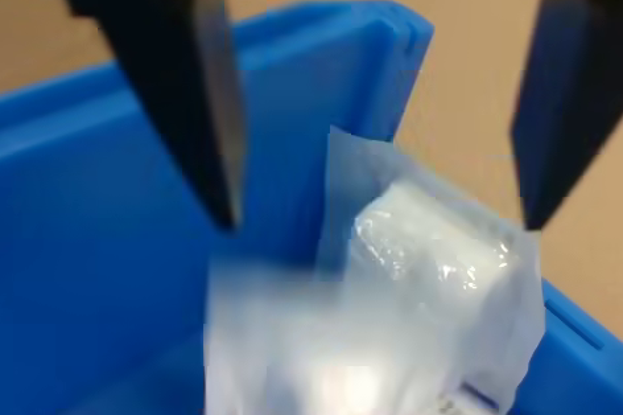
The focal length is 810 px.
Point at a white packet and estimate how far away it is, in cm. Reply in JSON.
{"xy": [461, 267], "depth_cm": 24.2}
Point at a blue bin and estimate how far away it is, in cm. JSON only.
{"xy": [74, 243], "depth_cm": 22.3}
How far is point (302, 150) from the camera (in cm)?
26.3
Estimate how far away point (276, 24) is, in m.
0.230
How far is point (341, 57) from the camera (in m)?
0.245
